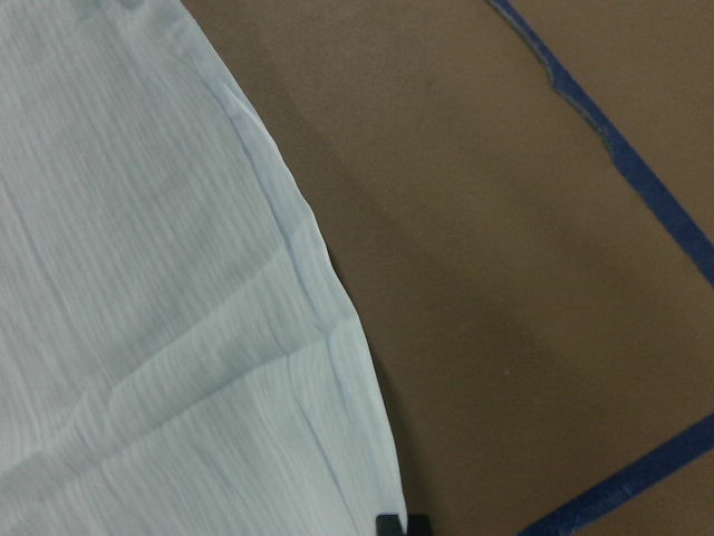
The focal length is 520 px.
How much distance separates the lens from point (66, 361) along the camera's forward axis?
243mm

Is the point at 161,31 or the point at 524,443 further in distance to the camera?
the point at 161,31

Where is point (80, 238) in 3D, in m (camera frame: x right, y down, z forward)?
(-0.135, -0.014, 0.251)

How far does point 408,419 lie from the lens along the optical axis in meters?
0.210

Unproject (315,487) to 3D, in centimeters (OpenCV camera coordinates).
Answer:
(-1.8, 9.1, 21.1)

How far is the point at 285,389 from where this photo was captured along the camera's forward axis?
0.718 feet

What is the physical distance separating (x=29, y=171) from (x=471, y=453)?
9.90 inches

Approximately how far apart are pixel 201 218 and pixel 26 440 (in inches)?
5.19

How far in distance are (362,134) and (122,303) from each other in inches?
5.36

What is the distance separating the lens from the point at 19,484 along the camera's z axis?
0.236m

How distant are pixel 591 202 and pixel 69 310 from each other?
0.240 metres

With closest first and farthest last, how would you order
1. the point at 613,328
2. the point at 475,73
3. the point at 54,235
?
the point at 613,328, the point at 475,73, the point at 54,235

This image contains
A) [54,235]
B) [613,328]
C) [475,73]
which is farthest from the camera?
[54,235]

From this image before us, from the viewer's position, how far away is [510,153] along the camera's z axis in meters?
0.217

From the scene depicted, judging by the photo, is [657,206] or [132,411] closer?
[657,206]

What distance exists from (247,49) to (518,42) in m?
0.125

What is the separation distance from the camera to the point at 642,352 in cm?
19.6

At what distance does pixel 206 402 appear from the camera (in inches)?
8.91

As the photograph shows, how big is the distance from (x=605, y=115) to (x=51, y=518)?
0.298 m

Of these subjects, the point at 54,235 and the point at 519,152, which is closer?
the point at 519,152

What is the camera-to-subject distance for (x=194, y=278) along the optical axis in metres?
0.236

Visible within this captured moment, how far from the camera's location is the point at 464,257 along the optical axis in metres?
0.214

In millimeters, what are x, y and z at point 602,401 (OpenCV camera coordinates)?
(93, 52, 197)
